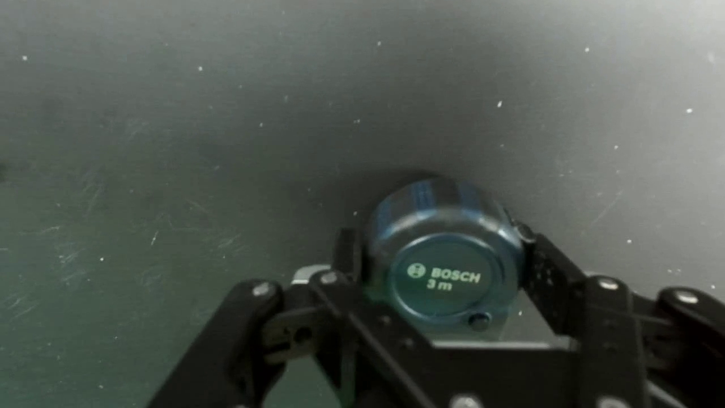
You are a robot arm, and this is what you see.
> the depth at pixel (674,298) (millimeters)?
Its depth is about 114 mm.
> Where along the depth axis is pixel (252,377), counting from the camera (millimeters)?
I'd say 96 mm.
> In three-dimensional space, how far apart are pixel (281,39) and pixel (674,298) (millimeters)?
About 148 mm apart.
